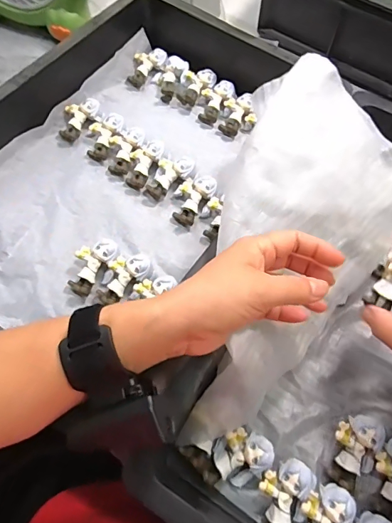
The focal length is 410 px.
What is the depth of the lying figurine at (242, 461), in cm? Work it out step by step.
Edges: (217, 472), (271, 443)
True span ≈ 5.2 cm
Span in the image = √((271 − 217)² + (472 − 443)²) = 61 px
Distance from the camera = focal length × true span / span in the image = 410 × 5.2 / 61 = 35.0 cm
